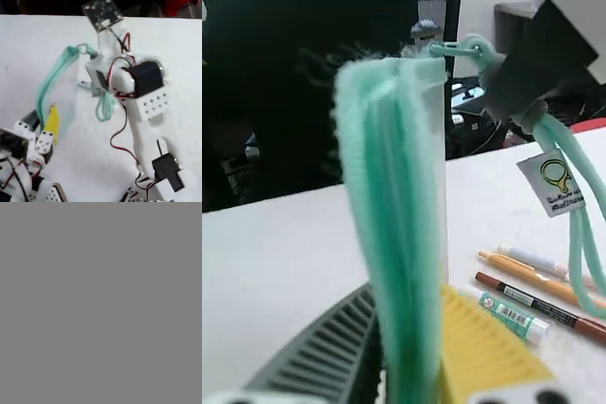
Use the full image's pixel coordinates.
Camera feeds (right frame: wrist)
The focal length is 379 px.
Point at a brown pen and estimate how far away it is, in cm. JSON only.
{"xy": [550, 312], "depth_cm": 33.2}
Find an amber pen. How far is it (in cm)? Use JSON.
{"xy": [525, 273], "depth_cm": 37.0}
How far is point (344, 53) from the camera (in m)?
0.706
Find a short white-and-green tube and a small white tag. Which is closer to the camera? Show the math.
Short white-and-green tube: at (512, 314), depth ≈ 31.9 cm
Small white tag: at (552, 181), depth ≈ 16.0 cm
Depths: 16.0 < 31.9
Answer: small white tag
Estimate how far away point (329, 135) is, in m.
0.792
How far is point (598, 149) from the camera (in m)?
0.589
